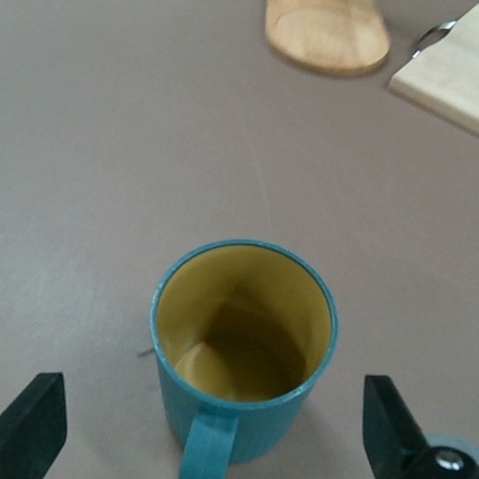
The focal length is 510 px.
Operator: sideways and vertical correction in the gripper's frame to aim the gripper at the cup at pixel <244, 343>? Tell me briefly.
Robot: Go 9 mm right and 32 mm down.
